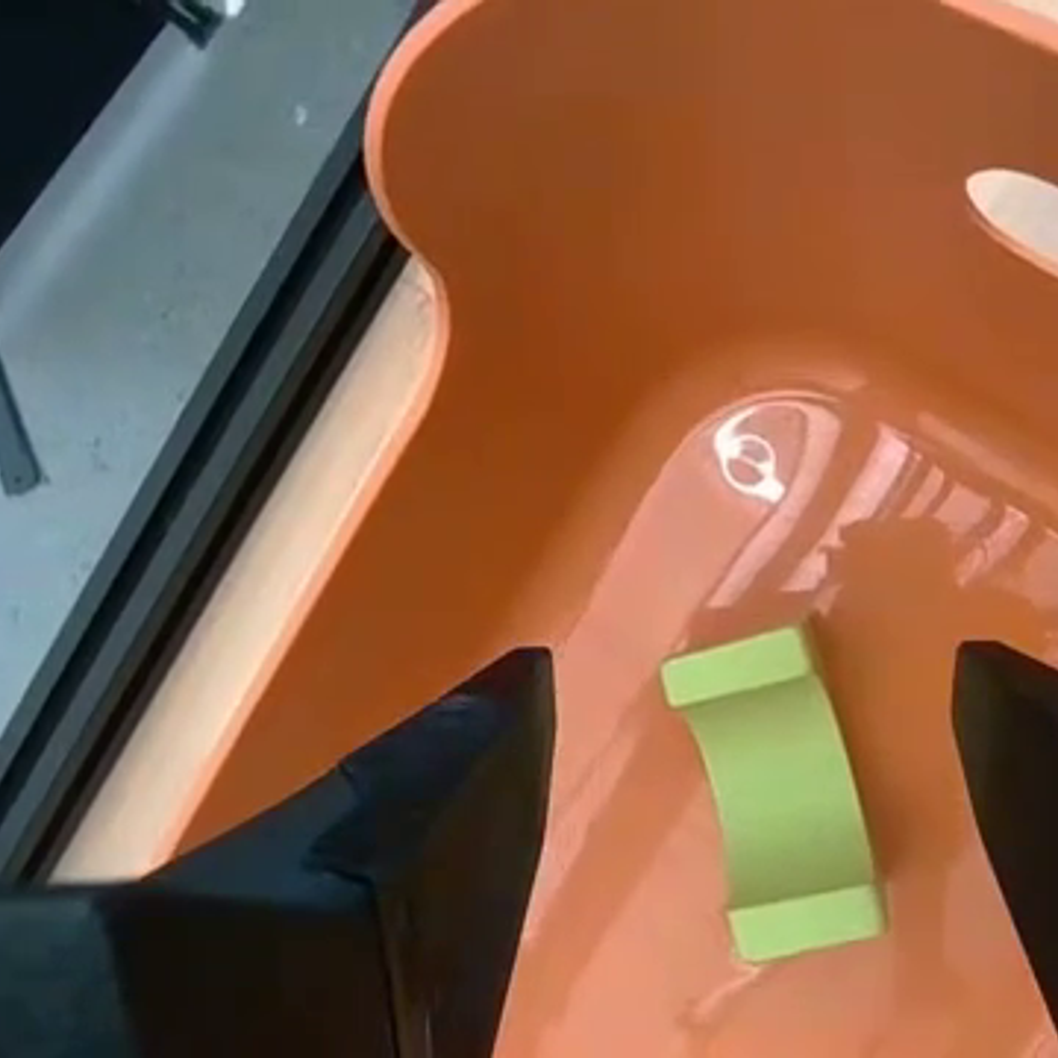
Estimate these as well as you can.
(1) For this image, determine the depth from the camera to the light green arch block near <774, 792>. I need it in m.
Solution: around 0.191 m
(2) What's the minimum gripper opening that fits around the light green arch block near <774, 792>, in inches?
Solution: around 1.1 in
